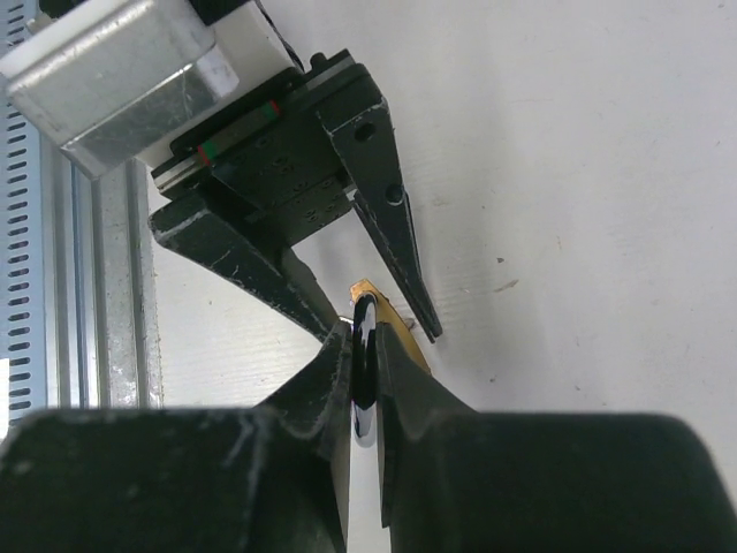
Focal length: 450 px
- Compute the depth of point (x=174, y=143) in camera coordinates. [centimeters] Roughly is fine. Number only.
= 15
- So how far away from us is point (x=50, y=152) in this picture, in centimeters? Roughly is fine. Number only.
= 35
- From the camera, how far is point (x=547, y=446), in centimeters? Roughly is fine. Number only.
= 3
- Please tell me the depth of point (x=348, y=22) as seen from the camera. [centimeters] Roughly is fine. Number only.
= 32
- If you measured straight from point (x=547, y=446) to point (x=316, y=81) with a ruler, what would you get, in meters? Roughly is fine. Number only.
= 0.14
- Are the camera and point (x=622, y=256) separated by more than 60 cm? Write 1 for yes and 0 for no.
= 0
